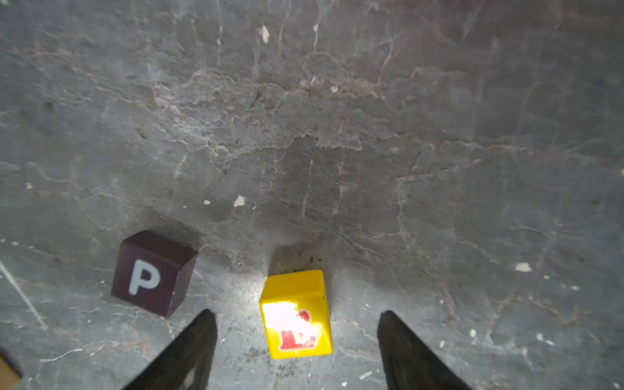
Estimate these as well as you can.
To land the fingertips on the white letter, translate the gripper 3 inches left, 1 inch up and 1 inch forward.
